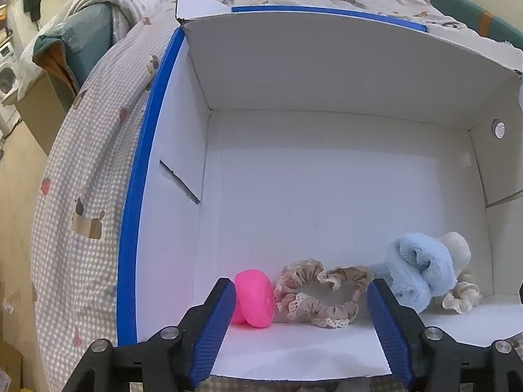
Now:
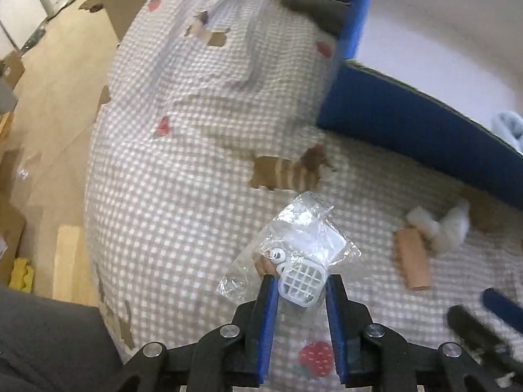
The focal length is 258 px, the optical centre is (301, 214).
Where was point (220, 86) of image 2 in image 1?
[101, 296]
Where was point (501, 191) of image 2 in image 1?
hidden
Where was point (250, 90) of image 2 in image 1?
hidden
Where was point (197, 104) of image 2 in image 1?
[91, 316]
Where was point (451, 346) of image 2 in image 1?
on the gripper
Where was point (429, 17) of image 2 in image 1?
[301, 112]
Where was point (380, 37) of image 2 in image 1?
[238, 179]
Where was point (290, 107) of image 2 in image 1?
hidden
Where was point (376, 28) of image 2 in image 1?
[232, 167]
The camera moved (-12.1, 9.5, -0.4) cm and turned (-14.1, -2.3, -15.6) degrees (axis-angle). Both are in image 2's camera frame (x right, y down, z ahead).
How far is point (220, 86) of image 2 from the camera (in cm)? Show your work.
Match in image 1: (101, 296)
Lens distortion: too large to triangulate
Estimated depth: about 20.8 cm
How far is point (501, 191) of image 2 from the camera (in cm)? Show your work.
Match in image 1: hidden, so can't triangulate
Estimated depth: about 20.8 cm
